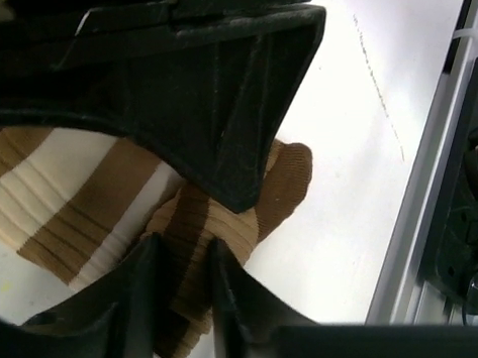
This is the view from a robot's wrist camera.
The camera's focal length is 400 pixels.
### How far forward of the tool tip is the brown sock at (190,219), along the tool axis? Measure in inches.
0.3 inches.

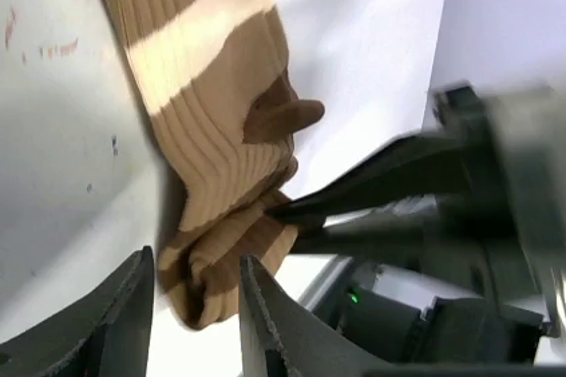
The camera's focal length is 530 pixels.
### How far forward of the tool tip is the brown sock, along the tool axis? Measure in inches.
3.2 inches.

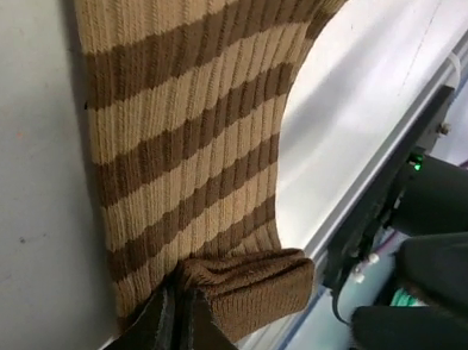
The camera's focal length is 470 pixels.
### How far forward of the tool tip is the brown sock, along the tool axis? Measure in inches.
0.7 inches.

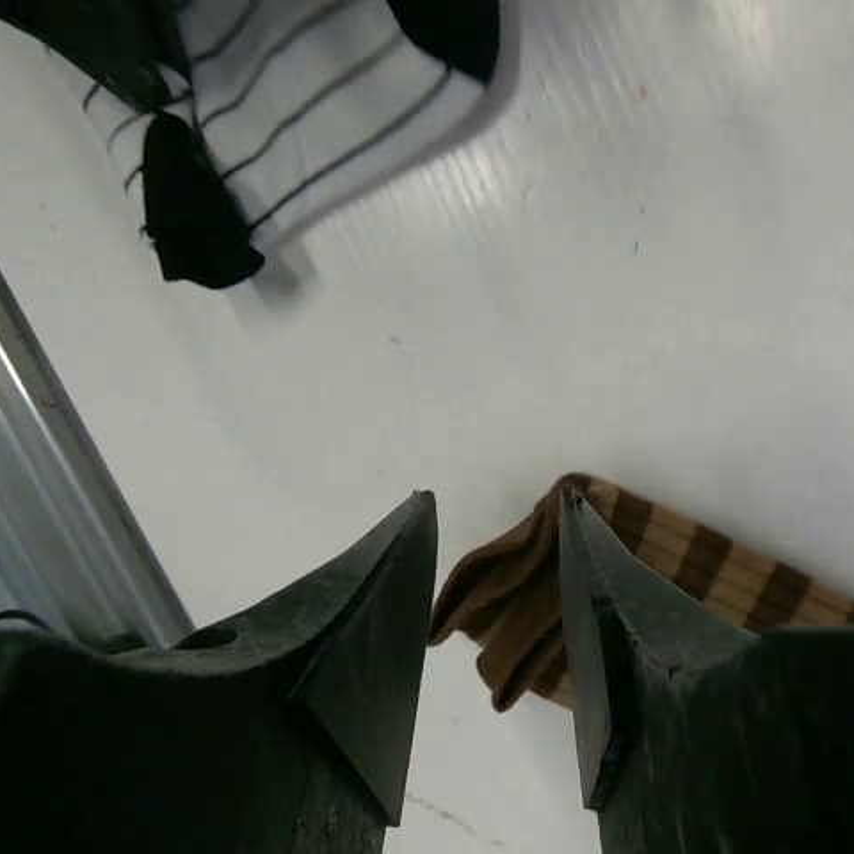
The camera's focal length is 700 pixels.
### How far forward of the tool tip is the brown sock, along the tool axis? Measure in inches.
0.6 inches.

